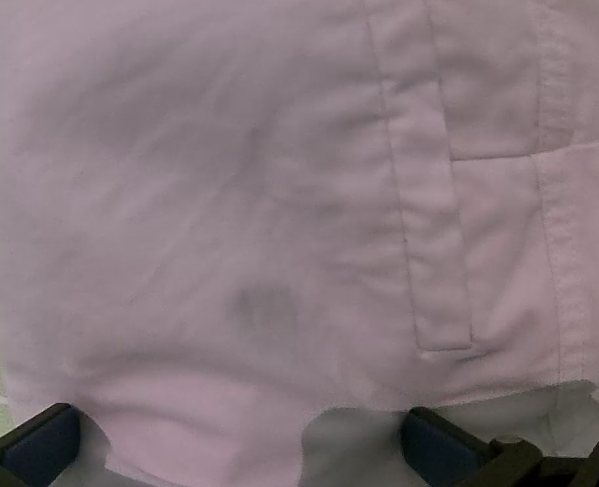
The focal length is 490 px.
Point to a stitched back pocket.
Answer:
[426, 184]

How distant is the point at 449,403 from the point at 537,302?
37 millimetres

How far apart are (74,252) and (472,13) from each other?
0.403ft

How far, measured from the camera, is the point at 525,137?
0.121 meters

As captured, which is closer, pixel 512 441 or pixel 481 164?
pixel 512 441

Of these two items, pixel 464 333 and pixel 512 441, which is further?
pixel 464 333

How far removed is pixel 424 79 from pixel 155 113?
6.8cm

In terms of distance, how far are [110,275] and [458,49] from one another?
10.7 cm

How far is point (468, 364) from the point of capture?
0.124 meters

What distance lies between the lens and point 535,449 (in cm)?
9.0

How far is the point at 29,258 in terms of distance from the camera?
122 mm

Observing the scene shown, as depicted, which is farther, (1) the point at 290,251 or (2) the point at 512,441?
(1) the point at 290,251

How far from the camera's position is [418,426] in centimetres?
12.2

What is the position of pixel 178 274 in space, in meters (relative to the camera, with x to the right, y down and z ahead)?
(-0.030, 0.008, 0.122)

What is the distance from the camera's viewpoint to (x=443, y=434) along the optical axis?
110 mm

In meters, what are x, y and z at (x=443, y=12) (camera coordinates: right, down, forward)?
(0.038, -0.059, 0.113)

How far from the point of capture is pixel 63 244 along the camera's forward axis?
121 mm

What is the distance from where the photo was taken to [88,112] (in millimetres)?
118
